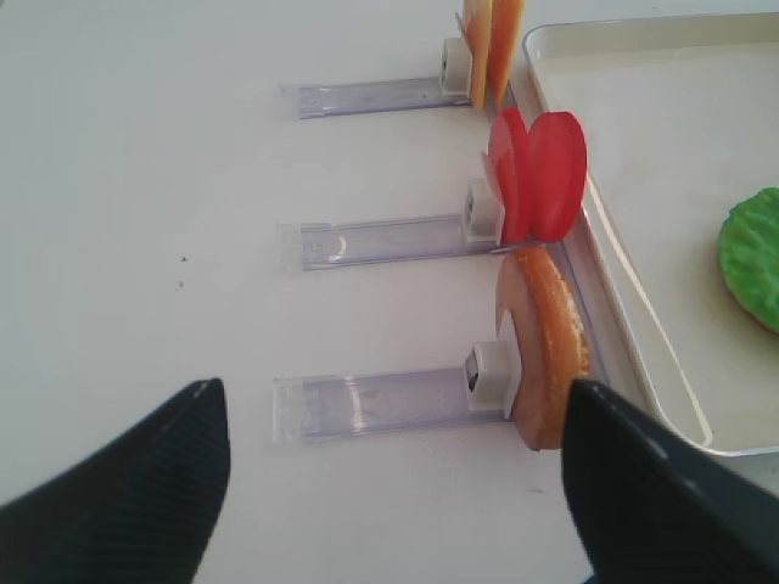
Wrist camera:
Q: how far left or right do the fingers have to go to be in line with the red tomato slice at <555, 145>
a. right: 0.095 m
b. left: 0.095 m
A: a. right: 0.095 m
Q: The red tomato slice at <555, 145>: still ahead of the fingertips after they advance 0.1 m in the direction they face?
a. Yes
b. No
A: a. Yes
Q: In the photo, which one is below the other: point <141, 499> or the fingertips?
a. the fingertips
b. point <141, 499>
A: b. point <141, 499>
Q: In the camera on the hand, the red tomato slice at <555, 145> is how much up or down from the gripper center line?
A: Up: 0.009 m.
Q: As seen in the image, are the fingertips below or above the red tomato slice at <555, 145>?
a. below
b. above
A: a. below
